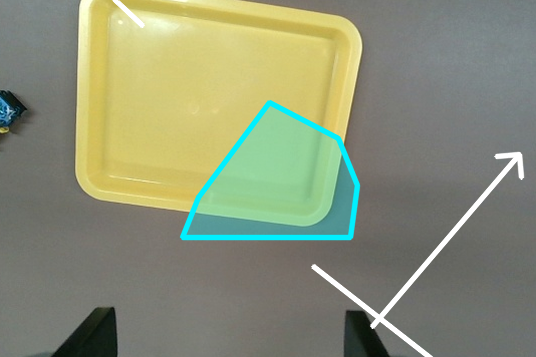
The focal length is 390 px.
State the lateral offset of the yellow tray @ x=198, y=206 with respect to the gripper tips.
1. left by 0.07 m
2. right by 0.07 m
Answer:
1.
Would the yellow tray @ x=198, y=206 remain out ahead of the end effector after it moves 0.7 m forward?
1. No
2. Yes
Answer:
1.
